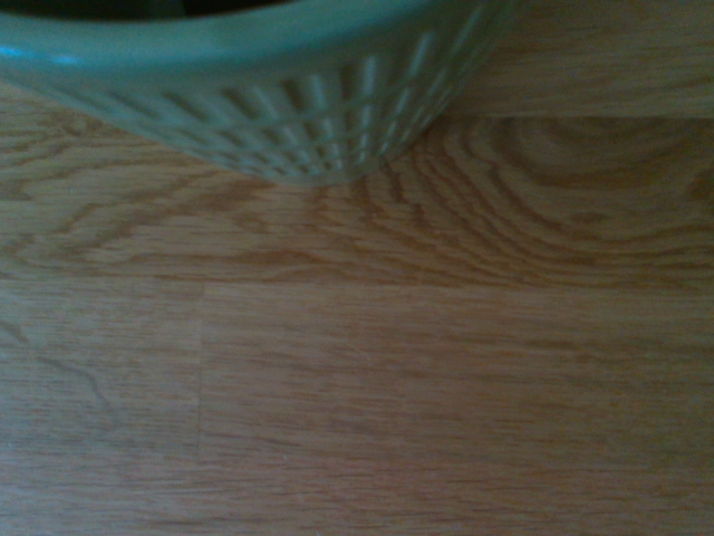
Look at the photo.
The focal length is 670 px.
> Distance from the surface at x=212, y=225 to the surface at x=258, y=274?
20 millimetres
> How far does the camera sit from the surface at x=258, y=274?
200 millimetres
> Depth reading at the surface at x=35, y=329?
200 millimetres
> From this vantage point, how far off is the surface at x=710, y=310?
197 millimetres
> How far off is the surface at x=491, y=336 from whoever took this picture?
198 millimetres
> the depth at the surface at x=212, y=225?
200 millimetres
> Work out how far the surface at x=536, y=238 is from the camera's viewpoint.
198 millimetres
